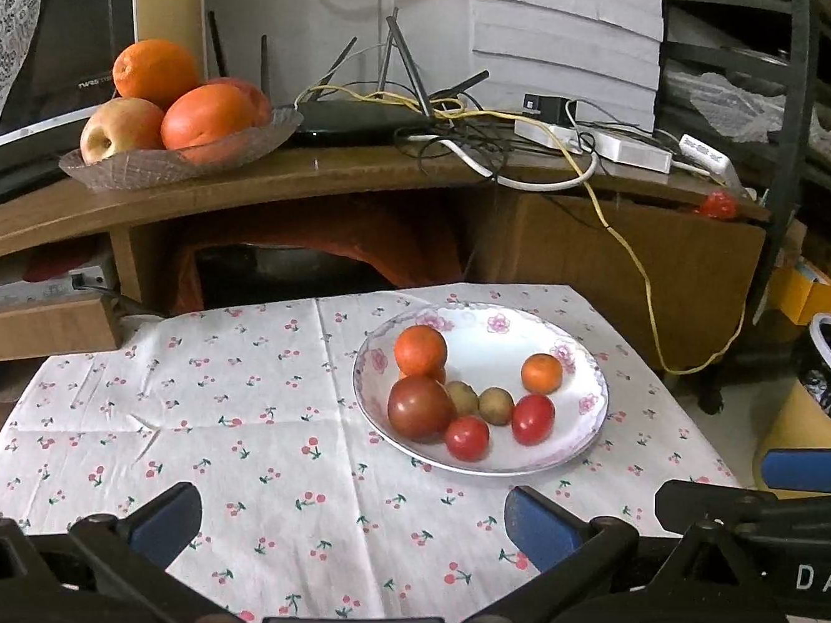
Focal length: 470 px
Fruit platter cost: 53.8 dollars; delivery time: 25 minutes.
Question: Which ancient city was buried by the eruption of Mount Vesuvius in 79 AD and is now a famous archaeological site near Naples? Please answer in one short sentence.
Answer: The city was Pompeii.

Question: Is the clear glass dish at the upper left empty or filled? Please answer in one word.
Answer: Filled

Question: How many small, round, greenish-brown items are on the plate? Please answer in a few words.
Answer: Two items

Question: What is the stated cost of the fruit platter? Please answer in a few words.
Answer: 53.8 dollars

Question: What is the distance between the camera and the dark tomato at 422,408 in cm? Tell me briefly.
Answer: 28.1 cm.

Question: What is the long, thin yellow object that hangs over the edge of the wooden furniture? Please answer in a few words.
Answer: A yellow cable

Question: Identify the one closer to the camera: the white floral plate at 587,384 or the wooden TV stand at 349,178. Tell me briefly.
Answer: Should be the white floral plate.

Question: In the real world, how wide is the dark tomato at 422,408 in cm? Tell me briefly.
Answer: 4.2 cm wide.

